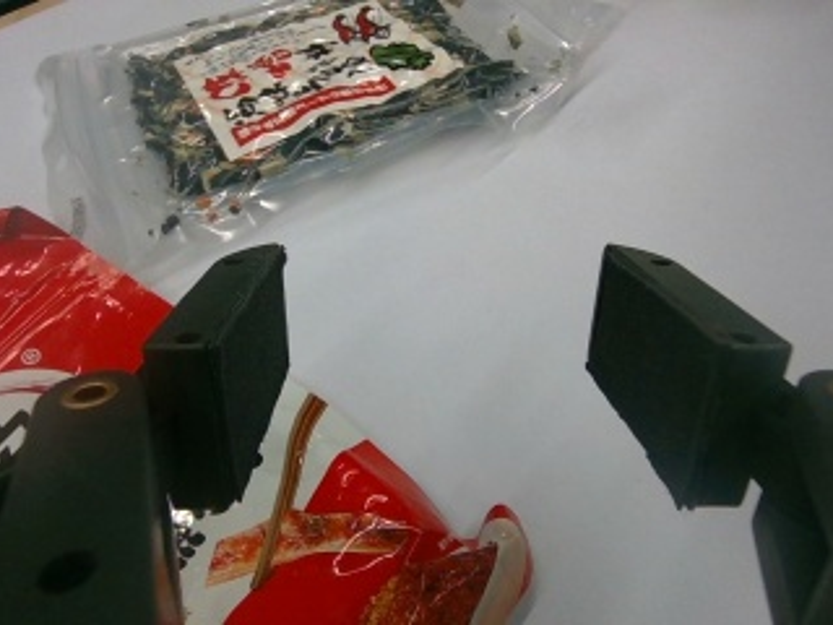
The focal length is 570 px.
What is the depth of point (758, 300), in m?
0.20
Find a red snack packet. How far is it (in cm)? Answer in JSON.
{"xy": [6, 313], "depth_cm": 18.0}
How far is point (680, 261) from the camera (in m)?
0.21
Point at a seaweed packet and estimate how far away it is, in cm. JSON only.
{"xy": [209, 113], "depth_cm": 26.0}
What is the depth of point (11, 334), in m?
0.18
